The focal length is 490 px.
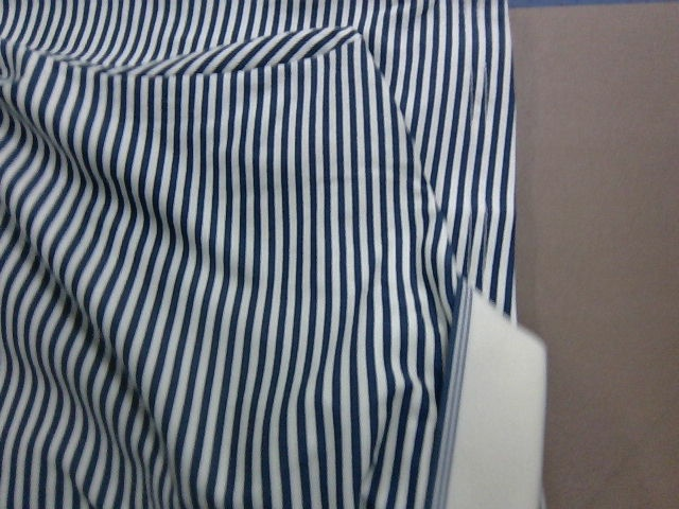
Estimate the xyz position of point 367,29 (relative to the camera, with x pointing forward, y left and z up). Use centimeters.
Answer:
(24.5, -1.3, 11.2)

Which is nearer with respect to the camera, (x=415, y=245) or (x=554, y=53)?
(x=415, y=245)

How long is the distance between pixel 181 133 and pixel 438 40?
0.435 feet

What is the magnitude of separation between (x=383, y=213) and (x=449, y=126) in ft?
0.179

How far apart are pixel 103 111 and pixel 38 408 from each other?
134mm

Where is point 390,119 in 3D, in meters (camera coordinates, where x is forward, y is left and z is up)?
(0.226, -0.023, 0.062)

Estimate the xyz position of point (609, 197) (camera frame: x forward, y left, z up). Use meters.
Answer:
(0.222, -0.122, 0.025)

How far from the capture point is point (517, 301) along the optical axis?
0.209 meters

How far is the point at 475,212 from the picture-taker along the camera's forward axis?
0.217m

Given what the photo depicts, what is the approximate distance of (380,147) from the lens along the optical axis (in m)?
0.223

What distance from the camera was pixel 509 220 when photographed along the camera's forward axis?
0.215 metres

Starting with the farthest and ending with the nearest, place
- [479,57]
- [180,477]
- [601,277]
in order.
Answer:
1. [479,57]
2. [601,277]
3. [180,477]

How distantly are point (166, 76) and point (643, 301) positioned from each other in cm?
23.8

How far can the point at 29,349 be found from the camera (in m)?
0.207

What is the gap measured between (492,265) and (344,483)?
0.107 meters

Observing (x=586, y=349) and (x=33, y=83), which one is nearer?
(x=586, y=349)

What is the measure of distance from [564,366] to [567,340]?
11mm

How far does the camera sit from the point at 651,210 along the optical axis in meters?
0.220

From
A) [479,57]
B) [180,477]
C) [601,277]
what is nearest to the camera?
[180,477]

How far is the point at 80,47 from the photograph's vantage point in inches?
9.87

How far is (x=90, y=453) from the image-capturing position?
0.647ft

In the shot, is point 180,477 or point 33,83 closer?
point 180,477

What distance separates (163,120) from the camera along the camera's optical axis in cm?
23.2
